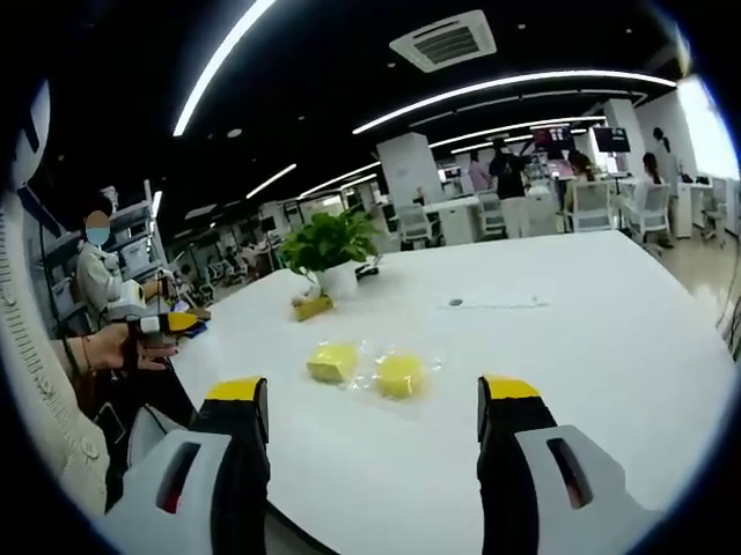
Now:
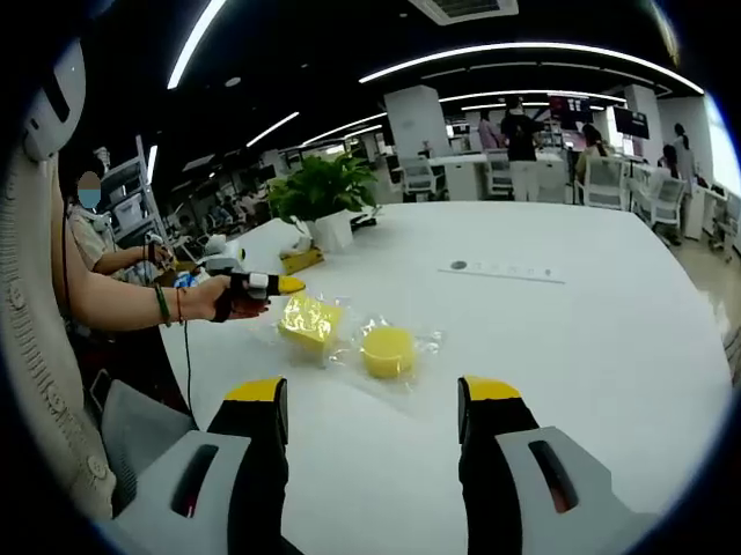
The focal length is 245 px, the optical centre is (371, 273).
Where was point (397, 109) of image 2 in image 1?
[390, 158]
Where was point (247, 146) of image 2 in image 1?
[246, 197]
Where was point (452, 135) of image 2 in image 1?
[444, 180]
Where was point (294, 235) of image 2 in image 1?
[305, 284]
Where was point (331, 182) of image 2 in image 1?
[337, 235]
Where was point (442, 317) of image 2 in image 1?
[444, 345]
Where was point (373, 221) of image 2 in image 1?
[375, 270]
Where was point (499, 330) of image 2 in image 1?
[494, 350]
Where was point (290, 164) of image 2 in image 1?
[288, 216]
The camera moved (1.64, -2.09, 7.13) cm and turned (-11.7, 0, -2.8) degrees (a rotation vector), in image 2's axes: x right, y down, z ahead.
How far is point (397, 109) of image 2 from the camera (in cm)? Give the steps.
Match in image 1: (390, 158)
Lens distortion: too large to triangulate
Depth ~ 454.7 cm
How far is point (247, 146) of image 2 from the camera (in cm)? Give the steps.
Match in image 1: (246, 197)
Lens distortion: too large to triangulate
Depth ~ 458.0 cm
